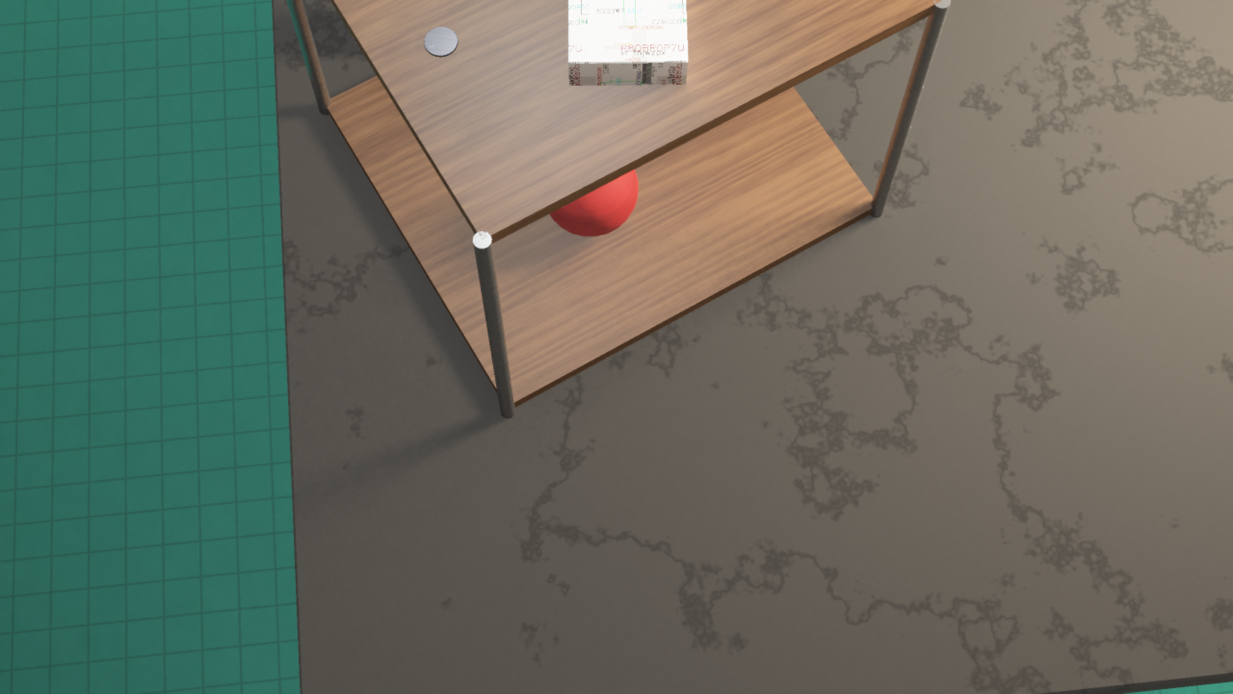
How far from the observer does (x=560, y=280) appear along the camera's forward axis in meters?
1.421

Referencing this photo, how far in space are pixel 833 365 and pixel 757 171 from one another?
0.177 metres

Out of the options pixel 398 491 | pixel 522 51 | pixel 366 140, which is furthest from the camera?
pixel 366 140

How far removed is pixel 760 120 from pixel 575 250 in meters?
0.194

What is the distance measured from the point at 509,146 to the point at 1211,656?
65.3 cm

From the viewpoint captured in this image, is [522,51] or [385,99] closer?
[522,51]

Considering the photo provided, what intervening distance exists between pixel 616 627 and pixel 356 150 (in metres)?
0.451

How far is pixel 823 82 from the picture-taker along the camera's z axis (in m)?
1.506

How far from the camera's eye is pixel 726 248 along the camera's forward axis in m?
1.433

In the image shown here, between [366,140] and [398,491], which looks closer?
[398,491]

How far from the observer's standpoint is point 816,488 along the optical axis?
4.492 ft

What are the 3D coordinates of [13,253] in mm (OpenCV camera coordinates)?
(-822, -127, 2419)

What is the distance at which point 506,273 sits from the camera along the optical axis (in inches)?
56.04

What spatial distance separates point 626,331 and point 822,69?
1.053 feet

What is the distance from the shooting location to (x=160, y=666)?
2.206 meters

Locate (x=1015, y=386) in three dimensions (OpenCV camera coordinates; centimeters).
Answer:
(31.6, 3.1, 140.2)

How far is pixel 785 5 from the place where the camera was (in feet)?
3.841

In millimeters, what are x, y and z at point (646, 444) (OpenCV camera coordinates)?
(24, 76, 1382)

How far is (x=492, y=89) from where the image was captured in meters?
1.146

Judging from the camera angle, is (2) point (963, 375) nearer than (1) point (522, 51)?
No

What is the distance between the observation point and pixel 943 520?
53.53 inches

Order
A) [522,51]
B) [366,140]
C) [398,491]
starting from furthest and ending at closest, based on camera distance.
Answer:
[366,140]
[398,491]
[522,51]

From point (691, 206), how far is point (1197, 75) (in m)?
0.454
